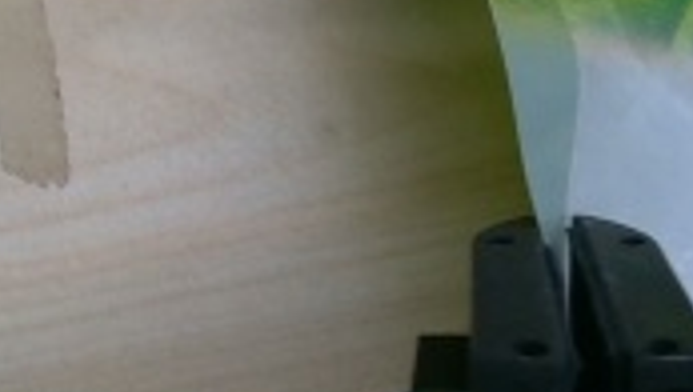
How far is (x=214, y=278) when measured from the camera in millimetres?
138

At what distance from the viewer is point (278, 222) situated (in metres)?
0.143

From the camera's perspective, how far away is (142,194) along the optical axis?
142 mm

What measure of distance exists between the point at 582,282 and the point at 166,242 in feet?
0.223

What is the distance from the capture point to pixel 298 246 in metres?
0.142

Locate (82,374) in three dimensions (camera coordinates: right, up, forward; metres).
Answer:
(-0.038, -0.026, 0.132)

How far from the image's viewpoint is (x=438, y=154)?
150mm

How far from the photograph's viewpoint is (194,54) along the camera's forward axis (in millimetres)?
150

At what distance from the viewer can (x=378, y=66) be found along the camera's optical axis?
0.153 meters

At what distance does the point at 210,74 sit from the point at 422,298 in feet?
0.164

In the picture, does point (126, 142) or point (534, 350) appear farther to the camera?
point (126, 142)

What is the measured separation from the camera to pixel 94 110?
0.476 feet

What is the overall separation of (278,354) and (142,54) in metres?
0.053

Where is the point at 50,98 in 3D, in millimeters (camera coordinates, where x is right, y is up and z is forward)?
(-44, 14, 145)

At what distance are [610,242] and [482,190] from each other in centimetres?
4.5

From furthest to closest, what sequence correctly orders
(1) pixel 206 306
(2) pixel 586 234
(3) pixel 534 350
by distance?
(1) pixel 206 306 > (2) pixel 586 234 > (3) pixel 534 350

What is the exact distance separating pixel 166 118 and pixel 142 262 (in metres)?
0.024

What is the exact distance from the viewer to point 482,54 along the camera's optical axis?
157mm

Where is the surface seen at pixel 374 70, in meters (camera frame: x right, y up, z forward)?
(0.006, 0.021, 0.153)

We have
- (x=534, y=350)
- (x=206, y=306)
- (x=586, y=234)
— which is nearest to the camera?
(x=534, y=350)

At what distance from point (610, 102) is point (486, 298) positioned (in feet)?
0.193

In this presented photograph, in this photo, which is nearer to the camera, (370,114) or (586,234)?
(586,234)
